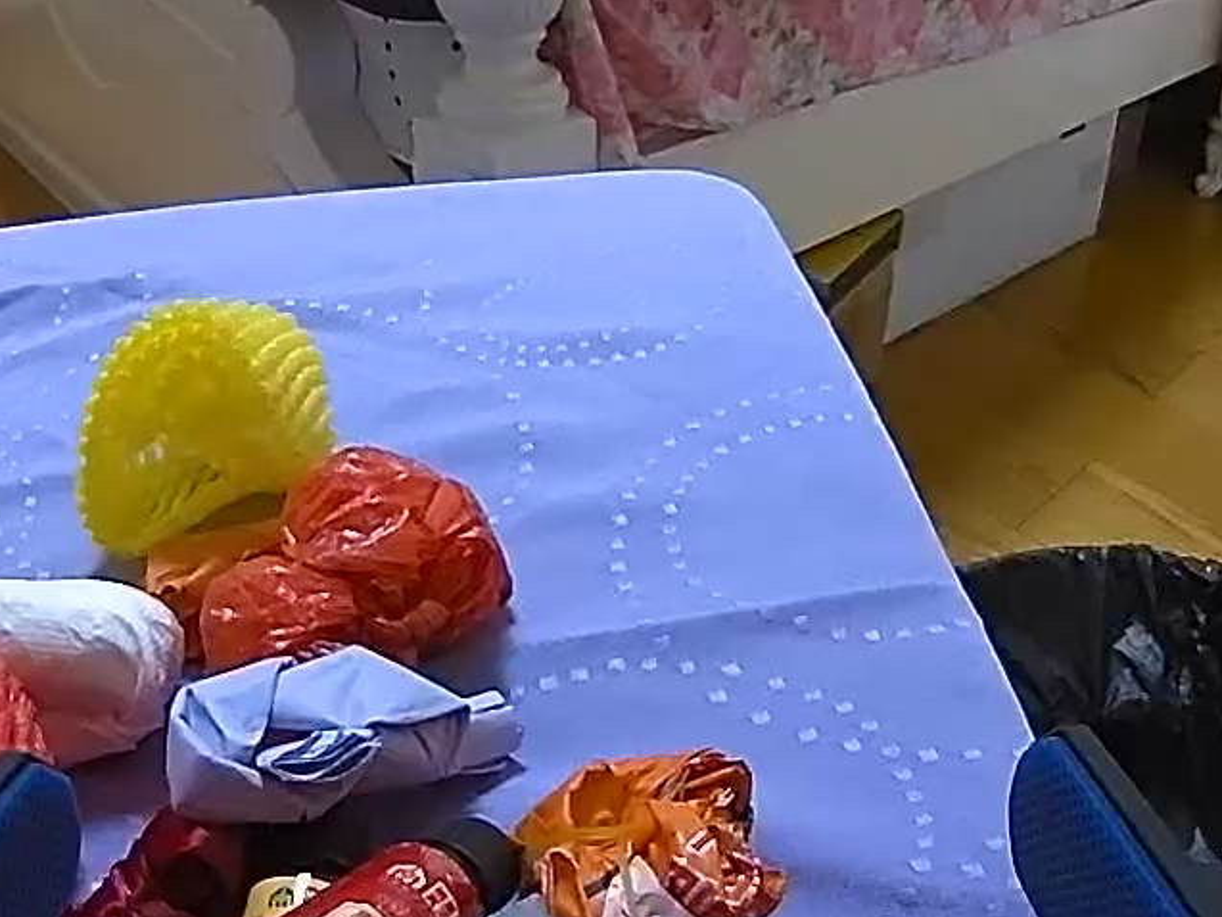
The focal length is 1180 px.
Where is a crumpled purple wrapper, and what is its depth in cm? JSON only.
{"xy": [332, 743], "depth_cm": 21.0}
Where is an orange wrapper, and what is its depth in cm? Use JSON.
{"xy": [668, 906], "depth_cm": 17.2}
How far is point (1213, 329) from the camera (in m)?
1.50
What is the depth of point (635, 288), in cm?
40.0
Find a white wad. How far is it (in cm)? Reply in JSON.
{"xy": [64, 657], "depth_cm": 22.8}
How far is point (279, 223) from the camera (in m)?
0.46
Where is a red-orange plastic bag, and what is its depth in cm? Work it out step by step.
Position in the image: (371, 570)
Endpoints: (189, 651), (481, 505)
Size in pixels = √((481 − 189)² + (651 − 505)²) = 326 px
Real size ≈ 7.0 cm
Depth = focal length × real size / size in pixels = 1180 × 7.0 / 326 = 25.3 cm
